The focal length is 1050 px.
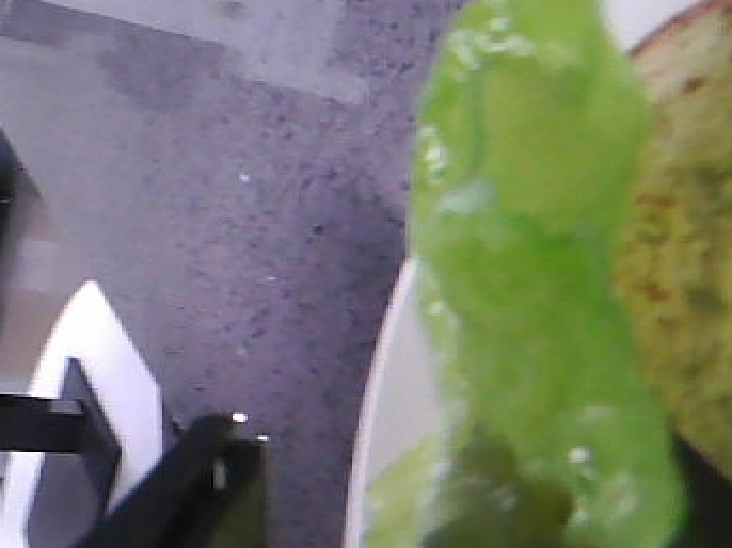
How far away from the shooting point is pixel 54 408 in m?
0.955

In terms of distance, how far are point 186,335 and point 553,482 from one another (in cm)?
31.7

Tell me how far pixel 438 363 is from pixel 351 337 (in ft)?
0.614

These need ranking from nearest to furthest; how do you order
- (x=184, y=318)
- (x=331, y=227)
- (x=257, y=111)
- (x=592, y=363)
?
(x=592, y=363) → (x=331, y=227) → (x=257, y=111) → (x=184, y=318)

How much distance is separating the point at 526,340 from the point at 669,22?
83mm

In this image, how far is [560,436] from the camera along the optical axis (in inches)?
3.59

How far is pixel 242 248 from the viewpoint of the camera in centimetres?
36.3

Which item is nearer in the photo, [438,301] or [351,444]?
[438,301]

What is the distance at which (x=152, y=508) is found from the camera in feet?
0.305

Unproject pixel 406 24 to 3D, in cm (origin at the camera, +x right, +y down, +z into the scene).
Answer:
(1.1, -6.7, 28.0)

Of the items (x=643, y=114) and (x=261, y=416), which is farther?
(x=261, y=416)

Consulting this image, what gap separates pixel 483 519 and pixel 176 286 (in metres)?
0.336

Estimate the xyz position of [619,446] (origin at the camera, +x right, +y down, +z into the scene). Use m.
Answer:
(0.022, 0.015, 0.091)

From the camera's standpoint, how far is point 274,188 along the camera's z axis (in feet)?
1.134

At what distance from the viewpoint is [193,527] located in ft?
0.302

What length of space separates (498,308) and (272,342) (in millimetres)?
239

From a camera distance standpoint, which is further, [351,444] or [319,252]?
[319,252]

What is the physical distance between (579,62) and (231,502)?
0.177 feet

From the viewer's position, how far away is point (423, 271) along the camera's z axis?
0.101m

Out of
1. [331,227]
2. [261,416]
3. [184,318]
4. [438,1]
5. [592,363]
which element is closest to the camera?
[592,363]

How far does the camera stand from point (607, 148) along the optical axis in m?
0.101

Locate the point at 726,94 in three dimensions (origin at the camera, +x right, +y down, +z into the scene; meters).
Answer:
(0.051, -0.025, 0.145)

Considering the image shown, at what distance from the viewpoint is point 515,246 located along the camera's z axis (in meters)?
0.095
